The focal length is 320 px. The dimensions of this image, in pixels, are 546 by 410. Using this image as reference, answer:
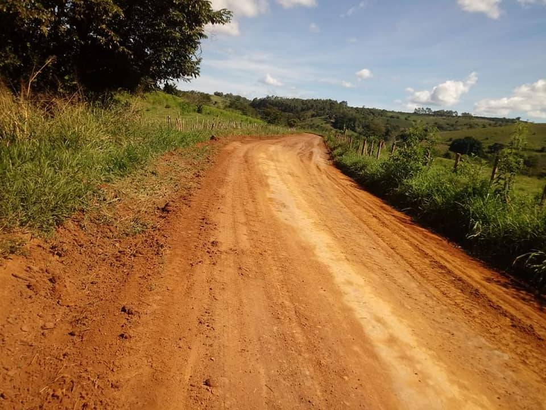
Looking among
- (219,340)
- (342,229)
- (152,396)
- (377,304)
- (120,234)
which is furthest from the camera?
(342,229)

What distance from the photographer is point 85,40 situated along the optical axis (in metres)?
10.2

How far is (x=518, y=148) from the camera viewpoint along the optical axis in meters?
6.46

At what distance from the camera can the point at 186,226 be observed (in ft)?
15.8

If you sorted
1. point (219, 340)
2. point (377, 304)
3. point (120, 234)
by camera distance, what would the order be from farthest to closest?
point (120, 234)
point (377, 304)
point (219, 340)

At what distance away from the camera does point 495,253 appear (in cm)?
538

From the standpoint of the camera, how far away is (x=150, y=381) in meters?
2.20

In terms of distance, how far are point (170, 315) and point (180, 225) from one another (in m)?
2.11

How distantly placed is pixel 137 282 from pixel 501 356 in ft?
11.9

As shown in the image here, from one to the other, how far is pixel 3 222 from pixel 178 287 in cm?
191

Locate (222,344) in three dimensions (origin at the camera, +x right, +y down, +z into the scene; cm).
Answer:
(-42, 115, 262)

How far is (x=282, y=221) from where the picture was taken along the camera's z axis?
18.5 ft

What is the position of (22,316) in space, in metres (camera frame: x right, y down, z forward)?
(-2.05, 0.91, 2.60)

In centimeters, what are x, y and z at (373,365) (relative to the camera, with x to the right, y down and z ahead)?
(83, 133, 263)

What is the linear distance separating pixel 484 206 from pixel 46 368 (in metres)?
7.06

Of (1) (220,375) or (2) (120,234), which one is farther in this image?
(2) (120,234)

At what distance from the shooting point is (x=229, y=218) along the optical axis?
535 centimetres

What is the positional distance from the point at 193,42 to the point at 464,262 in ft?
38.7

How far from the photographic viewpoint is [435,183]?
8039mm

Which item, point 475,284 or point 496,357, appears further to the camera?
point 475,284

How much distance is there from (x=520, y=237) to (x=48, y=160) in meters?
7.34

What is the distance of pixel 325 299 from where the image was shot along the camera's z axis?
3.45 metres

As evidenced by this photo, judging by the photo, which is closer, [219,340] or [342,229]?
[219,340]
